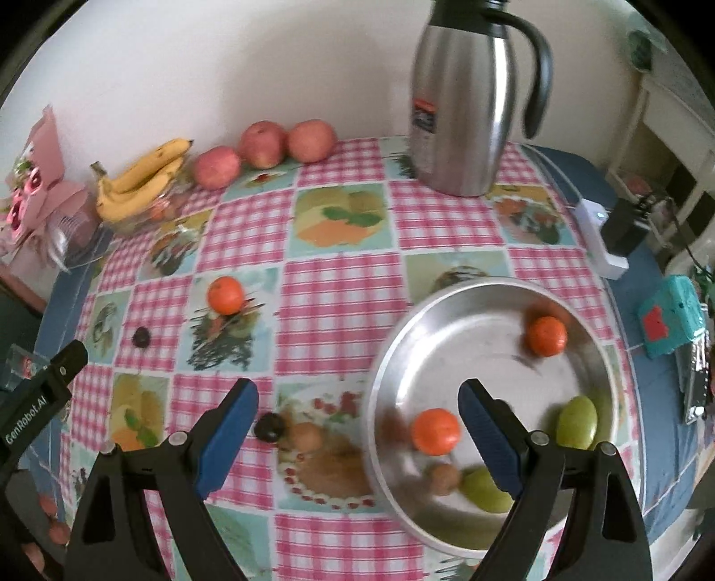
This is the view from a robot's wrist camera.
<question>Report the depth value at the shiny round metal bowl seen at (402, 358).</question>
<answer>0.213 meters</answer>
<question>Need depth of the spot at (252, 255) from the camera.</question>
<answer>0.299 meters</answer>
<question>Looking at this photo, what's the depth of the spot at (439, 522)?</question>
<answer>0.153 meters</answer>
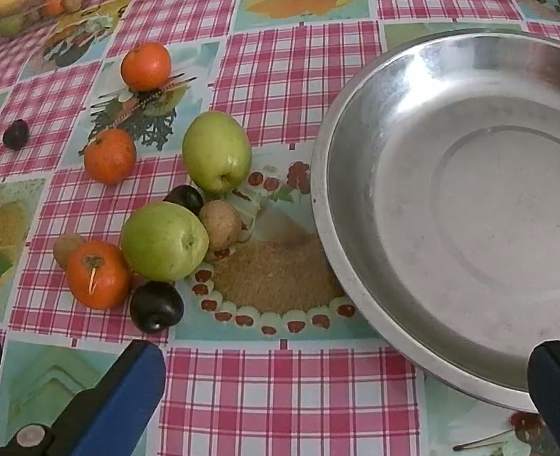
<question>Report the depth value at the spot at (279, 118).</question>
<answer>0.272 meters</answer>
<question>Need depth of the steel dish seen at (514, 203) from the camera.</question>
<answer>0.211 meters</answer>
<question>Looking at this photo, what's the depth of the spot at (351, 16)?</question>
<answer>0.314 meters</answer>
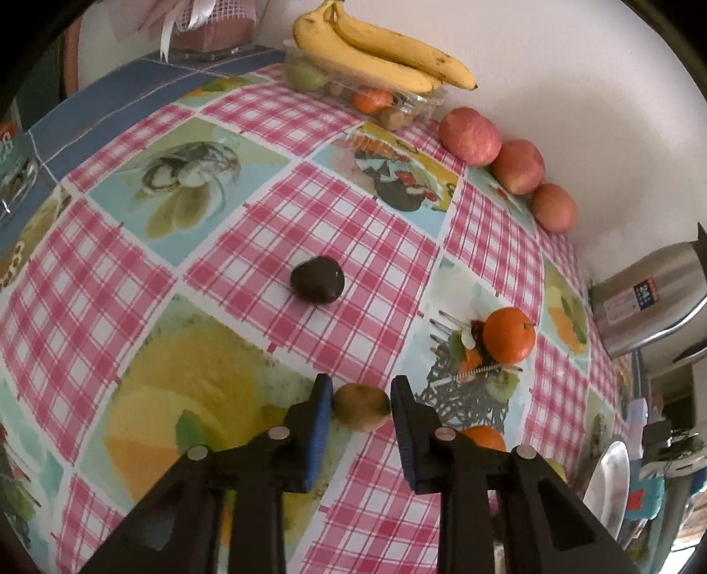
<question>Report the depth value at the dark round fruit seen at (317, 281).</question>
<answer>0.130 meters</answer>
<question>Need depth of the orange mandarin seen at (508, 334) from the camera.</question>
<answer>0.155 meters</answer>
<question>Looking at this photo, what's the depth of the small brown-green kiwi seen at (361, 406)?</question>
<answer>0.114 meters</answer>
